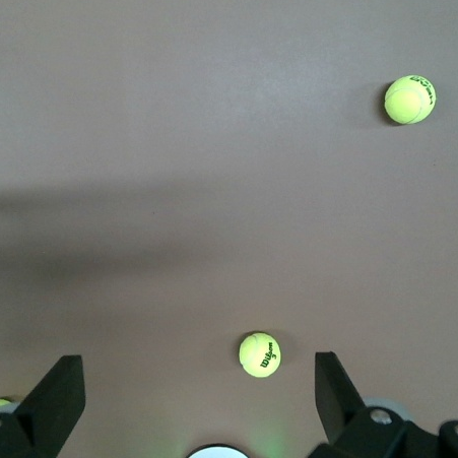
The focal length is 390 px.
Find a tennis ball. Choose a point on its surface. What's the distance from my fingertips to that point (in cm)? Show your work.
Where the fingertips would meet: pixel (200, 358), depth ≈ 16.4 cm
Tennis ball: pixel (409, 102), depth ≈ 52.8 cm
Forward = object depth − fingertip depth = 52.8 − 16.4 = 36.4 cm
Right of the fingertips ≈ 25.9 cm
Down from the fingertips ≈ -21.4 cm
Distance = √(forward² + right² + down²) = √(36.4² + 25.9² + (-21.4)²) = 49.5 cm
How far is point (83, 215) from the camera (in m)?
0.61
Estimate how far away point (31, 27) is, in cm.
54.9
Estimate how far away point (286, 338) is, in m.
0.67
